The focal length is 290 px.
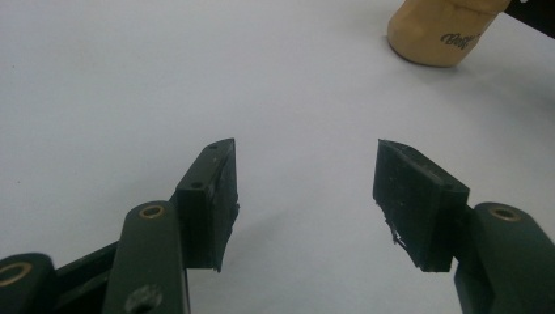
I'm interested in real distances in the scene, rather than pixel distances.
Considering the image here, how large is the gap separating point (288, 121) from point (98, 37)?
0.504 feet

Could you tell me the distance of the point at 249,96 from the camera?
7.90 inches

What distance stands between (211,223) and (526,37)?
1.820 ft

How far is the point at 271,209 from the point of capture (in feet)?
0.48

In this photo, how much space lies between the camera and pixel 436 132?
8.63 inches

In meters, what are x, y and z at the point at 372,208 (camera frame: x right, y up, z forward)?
(0.054, -0.029, 0.161)

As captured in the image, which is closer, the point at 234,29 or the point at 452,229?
the point at 452,229

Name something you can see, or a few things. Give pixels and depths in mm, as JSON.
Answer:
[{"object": "tan holder", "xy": [444, 33], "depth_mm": 254}]

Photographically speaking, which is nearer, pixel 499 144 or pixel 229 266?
pixel 229 266

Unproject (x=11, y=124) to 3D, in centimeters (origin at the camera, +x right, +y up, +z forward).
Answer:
(-13.8, 1.7, 14.6)

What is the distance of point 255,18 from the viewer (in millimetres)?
276

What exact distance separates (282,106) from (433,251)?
14.5cm

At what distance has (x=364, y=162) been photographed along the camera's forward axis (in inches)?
7.18

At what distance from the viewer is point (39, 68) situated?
0.576ft

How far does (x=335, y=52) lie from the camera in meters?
0.27

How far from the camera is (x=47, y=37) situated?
19.6 centimetres

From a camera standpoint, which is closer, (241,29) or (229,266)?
(229,266)

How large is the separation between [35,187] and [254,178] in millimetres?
102
